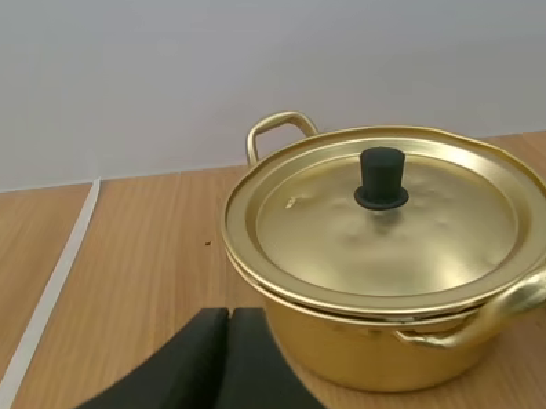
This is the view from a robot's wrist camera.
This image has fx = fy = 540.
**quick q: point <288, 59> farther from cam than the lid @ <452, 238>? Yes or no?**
yes

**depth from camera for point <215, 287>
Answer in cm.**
35

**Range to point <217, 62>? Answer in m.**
0.44

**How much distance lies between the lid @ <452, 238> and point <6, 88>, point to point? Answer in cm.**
38

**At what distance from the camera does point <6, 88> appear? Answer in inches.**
18

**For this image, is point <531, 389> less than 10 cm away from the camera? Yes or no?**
no

